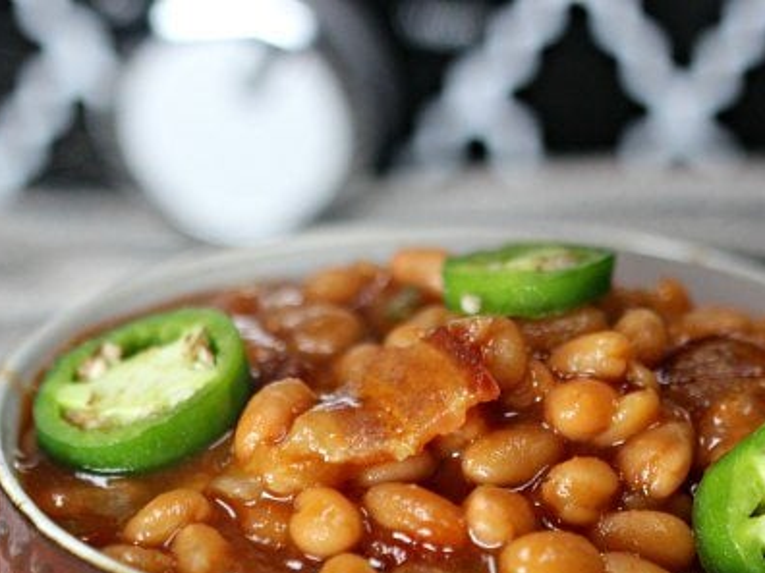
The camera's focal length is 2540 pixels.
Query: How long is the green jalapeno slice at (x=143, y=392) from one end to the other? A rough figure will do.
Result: It's 0.03 metres long.
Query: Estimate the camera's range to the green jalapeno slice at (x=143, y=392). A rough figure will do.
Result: The green jalapeno slice at (x=143, y=392) sits about 0.32 metres away.
